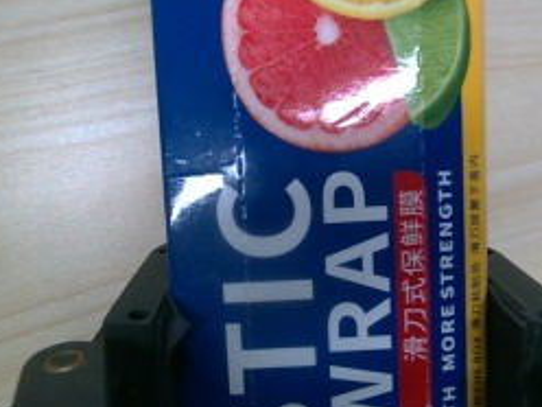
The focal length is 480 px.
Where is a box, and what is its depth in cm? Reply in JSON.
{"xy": [322, 136], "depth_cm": 7.4}
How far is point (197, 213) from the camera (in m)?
0.07
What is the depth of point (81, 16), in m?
0.12
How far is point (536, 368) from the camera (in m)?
0.07
